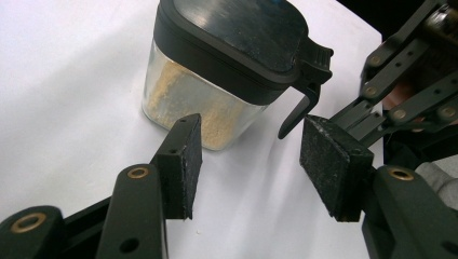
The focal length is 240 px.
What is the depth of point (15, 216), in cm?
5.6
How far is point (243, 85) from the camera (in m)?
0.115
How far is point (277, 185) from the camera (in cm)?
18.5
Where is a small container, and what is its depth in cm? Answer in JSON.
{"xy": [228, 57], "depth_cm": 10.7}
